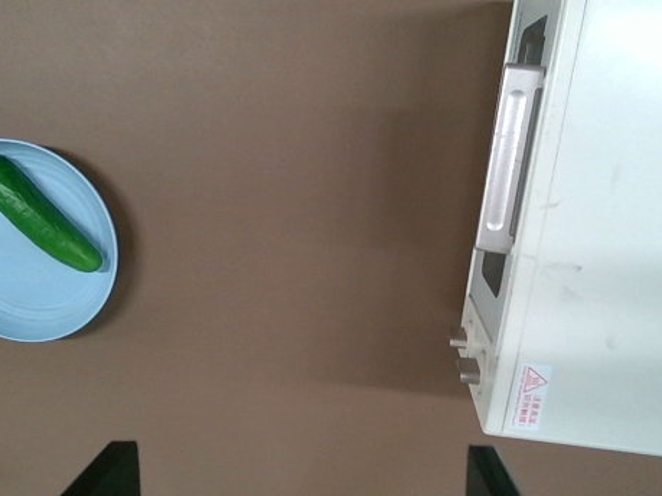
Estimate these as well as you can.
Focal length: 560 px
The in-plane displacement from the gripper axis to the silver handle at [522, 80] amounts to 0.13 m right and 0.14 m up.
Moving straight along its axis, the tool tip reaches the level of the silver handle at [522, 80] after 0.25 m.
